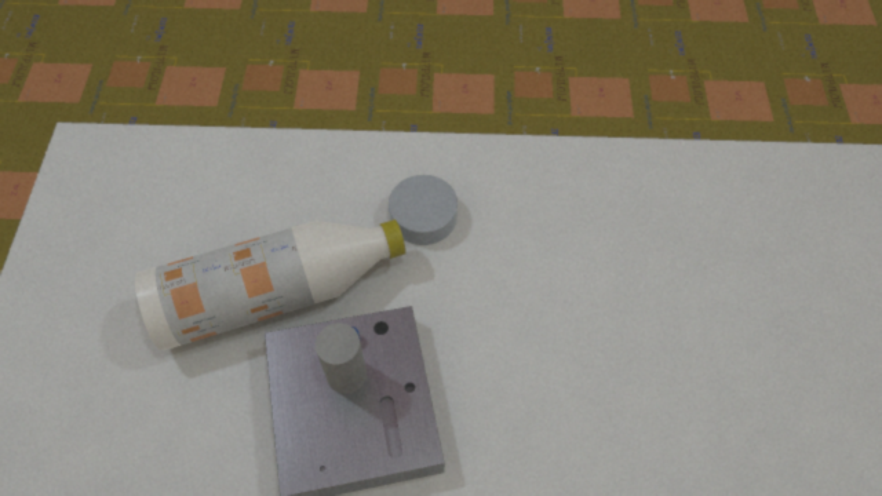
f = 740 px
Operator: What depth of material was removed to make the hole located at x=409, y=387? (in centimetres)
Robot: 1.0
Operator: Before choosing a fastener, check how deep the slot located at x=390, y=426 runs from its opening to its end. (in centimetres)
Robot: 0.6
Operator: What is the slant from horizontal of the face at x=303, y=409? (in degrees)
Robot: 0
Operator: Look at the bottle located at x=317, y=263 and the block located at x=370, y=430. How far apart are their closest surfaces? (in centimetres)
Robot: 1.2
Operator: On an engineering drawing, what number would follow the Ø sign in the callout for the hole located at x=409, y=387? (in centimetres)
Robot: 0.8
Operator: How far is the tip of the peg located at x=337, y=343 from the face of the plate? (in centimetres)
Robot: 5.9
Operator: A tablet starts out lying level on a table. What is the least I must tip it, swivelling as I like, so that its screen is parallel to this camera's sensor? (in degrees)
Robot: 30
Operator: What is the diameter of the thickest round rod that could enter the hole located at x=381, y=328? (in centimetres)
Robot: 1.2
